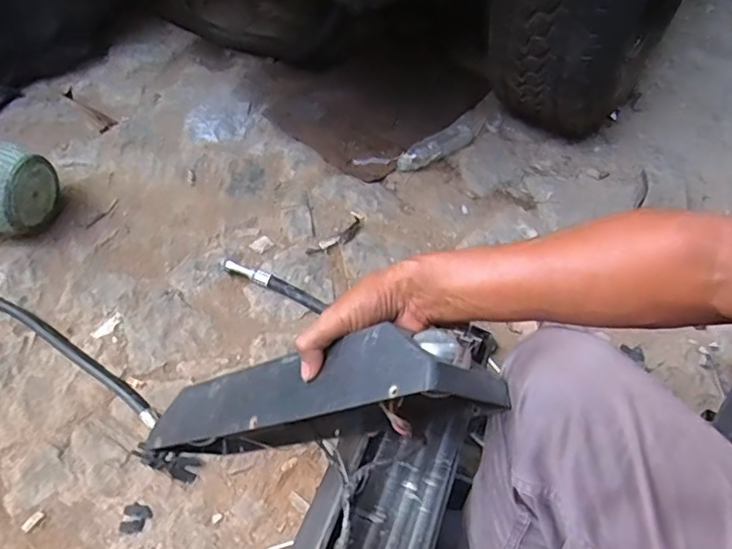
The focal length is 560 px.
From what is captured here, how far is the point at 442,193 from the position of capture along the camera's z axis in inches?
47.67

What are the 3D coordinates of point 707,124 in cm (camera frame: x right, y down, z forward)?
(88.2, -38.7, 138.6)

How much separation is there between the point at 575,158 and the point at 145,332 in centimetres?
99.2

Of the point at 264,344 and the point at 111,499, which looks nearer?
the point at 111,499

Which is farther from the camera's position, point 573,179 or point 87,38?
point 87,38

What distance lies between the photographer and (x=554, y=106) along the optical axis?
3.682ft

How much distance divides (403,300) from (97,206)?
91.6cm

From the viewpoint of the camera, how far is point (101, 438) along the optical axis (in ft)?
2.819

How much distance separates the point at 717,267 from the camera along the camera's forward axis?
0.354m

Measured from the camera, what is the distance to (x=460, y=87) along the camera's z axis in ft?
4.638

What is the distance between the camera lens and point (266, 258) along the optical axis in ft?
3.563

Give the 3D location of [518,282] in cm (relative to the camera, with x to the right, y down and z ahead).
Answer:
(11.9, 0.6, 42.6)

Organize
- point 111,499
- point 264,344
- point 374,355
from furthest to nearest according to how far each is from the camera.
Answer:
point 264,344, point 111,499, point 374,355

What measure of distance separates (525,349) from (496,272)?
0.065m

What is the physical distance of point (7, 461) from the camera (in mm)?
838

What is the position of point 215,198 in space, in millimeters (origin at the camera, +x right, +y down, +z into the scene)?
(-311, -157, 1176)

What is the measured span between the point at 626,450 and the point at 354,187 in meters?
0.911

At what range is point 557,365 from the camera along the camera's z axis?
0.400 metres

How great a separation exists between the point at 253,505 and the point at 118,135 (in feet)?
2.895

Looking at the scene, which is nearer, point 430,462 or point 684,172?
point 430,462

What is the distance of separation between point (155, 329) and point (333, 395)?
644 millimetres

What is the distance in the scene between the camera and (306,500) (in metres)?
0.816

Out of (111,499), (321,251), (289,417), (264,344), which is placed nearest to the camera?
(289,417)
